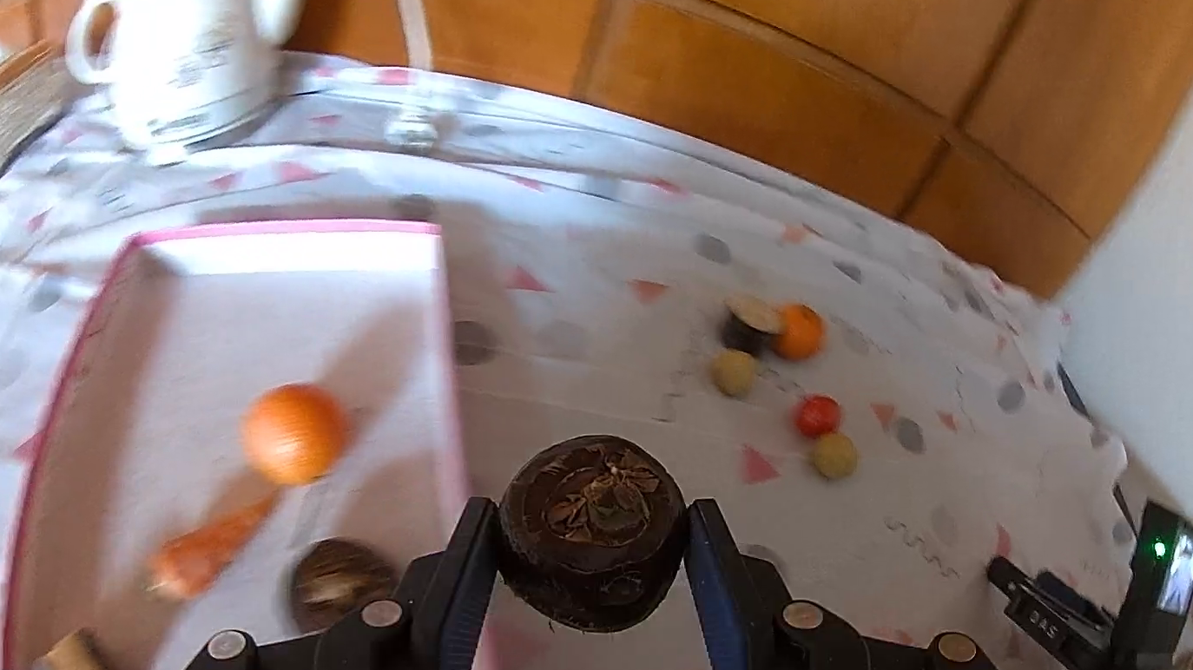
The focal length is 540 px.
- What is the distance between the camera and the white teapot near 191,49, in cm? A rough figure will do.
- 25cm from the camera.
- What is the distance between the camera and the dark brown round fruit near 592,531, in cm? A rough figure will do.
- 11cm from the camera.
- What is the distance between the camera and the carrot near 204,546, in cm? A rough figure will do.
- 15cm from the camera.
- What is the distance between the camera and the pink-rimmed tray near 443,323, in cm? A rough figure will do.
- 23cm from the camera.
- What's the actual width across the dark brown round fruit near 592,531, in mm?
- Probably around 40mm.
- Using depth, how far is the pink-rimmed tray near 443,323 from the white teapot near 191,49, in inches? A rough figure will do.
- Straight line: 12in.
